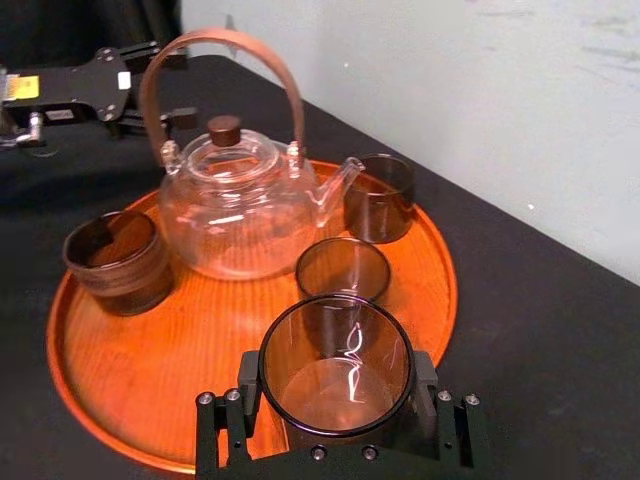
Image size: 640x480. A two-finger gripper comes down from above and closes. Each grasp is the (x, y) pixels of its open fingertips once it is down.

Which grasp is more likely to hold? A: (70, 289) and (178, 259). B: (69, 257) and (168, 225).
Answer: A

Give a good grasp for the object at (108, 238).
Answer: [[70, 292], [179, 255]]

